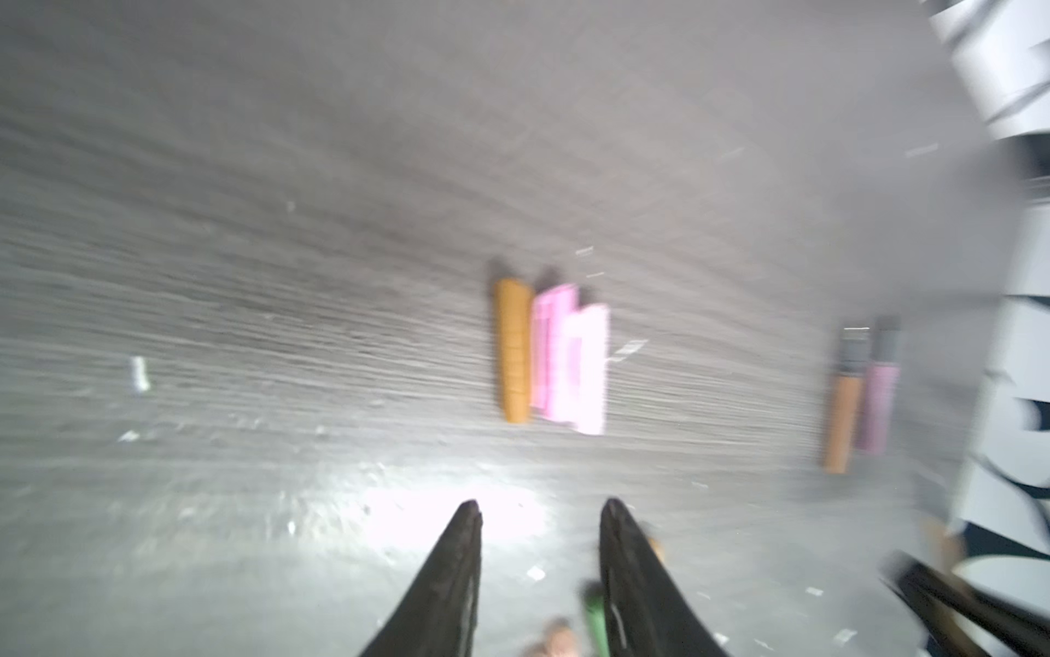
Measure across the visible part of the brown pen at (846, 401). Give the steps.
Actual size ≈ 12.3 cm
Opposite edges: (836, 473), (858, 327)
Apparent size = √((858 − 836)² + (473 − 327)²) = 148 px
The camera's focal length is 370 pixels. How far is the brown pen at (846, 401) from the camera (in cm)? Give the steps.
Distance from the camera = focal length × actual size / apparent size = 370 × 12.3 / 148 = 30.8 cm
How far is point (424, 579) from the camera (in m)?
0.07
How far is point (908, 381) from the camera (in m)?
0.39
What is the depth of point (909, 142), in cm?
32.9
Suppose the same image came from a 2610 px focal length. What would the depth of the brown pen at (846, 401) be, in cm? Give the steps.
Distance from the camera = focal length × actual size / apparent size = 2610 × 12.3 / 148 = 216.9 cm
